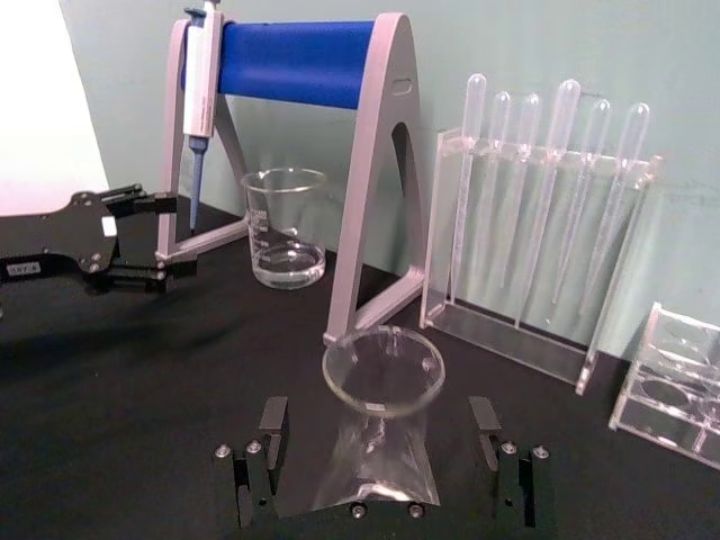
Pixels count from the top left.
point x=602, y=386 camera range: 367 millimetres.
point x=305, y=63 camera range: 386 millimetres.
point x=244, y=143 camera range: 630 millimetres.
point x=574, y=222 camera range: 384 millimetres.
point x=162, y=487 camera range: 280 millimetres.
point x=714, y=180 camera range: 314 millimetres.
